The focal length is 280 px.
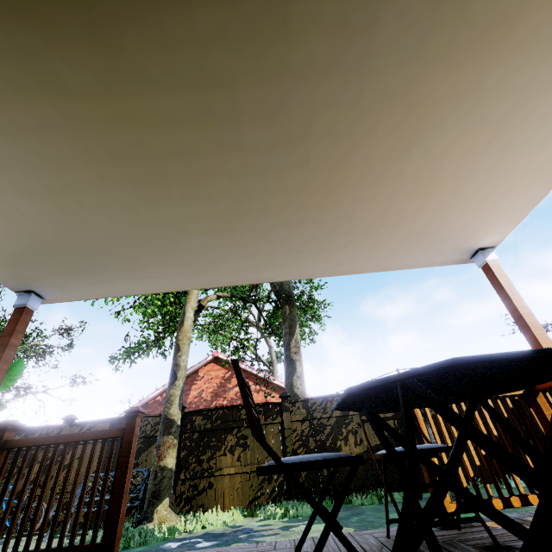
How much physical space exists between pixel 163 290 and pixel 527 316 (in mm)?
4220

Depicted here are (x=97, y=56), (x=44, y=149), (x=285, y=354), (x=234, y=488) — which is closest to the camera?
(x=97, y=56)

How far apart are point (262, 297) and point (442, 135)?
2455 cm

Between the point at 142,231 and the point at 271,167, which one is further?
the point at 142,231

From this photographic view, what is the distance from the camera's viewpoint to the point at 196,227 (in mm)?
2723

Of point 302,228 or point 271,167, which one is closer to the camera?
point 271,167

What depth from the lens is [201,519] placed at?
5391 mm

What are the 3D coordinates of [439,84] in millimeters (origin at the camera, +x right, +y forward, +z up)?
(1099, 1855, 1284)

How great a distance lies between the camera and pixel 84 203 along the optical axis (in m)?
2.37

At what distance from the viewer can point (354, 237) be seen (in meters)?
3.07

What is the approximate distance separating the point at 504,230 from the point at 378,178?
6.38 feet

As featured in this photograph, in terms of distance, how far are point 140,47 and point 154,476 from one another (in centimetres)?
689

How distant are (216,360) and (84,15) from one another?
1724 cm

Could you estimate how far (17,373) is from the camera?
11.2 feet

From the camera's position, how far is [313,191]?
2.50 metres

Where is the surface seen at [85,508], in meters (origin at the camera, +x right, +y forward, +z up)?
(-4.20, 6.09, -5.13)

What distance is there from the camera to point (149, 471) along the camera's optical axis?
23.1ft

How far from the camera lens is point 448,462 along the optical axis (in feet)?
5.22

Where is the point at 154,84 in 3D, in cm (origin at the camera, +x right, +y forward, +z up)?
(-75, 170, 118)

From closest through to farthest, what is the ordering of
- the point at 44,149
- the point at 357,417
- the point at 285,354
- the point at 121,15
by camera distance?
the point at 121,15 → the point at 44,149 → the point at 357,417 → the point at 285,354

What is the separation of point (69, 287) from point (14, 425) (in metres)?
1.49

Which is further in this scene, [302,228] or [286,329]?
[286,329]

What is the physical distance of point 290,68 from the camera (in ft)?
5.58
